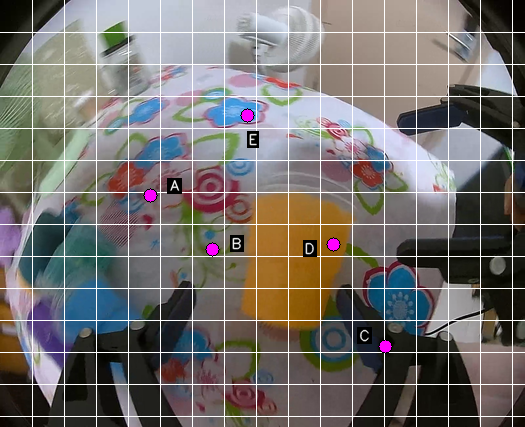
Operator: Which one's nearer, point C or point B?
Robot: Point C.
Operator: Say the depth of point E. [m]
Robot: 0.231 m.
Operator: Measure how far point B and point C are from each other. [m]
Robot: 0.143 m.
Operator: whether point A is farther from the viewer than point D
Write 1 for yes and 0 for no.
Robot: 1
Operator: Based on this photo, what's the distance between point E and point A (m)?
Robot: 0.155 m.
